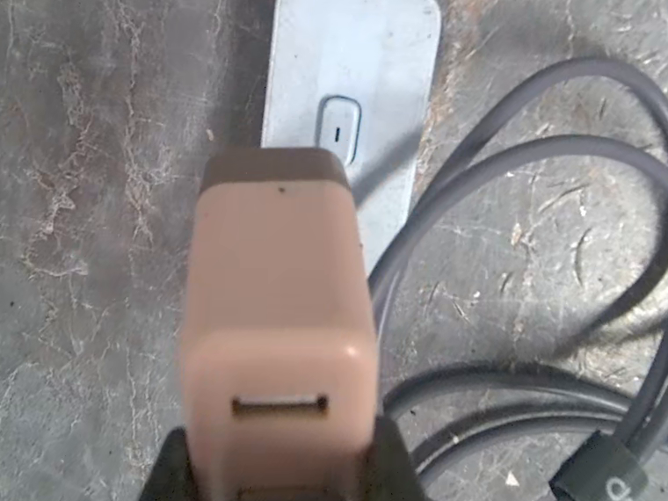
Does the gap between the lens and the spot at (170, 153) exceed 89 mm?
yes
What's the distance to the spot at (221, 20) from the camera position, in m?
0.177 m
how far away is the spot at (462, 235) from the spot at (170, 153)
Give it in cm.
10.2 cm
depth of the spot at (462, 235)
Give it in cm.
20.0 cm
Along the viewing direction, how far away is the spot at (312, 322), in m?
0.077 m
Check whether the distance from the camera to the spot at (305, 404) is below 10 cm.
yes
